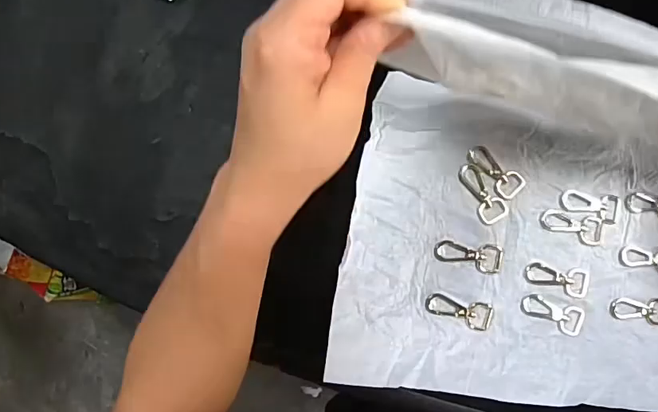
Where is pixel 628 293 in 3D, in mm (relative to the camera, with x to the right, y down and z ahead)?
(222, 68, 313)

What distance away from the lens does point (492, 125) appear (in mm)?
346

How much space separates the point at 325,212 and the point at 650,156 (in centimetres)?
25.1

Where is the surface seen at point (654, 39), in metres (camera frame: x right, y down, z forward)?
(0.161, -0.089, 0.199)

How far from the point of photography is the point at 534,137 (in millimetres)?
336

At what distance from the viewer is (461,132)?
0.352m

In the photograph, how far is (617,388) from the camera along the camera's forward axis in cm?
29.3

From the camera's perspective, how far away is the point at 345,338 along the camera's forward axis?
1.073ft

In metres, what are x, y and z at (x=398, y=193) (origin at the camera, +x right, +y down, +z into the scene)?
(0.052, -0.010, 0.360)

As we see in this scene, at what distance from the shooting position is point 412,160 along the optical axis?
362 millimetres

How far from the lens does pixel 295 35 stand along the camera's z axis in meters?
0.206

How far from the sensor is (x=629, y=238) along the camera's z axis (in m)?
0.320

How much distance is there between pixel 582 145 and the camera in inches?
12.77

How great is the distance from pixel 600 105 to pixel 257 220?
0.204 meters
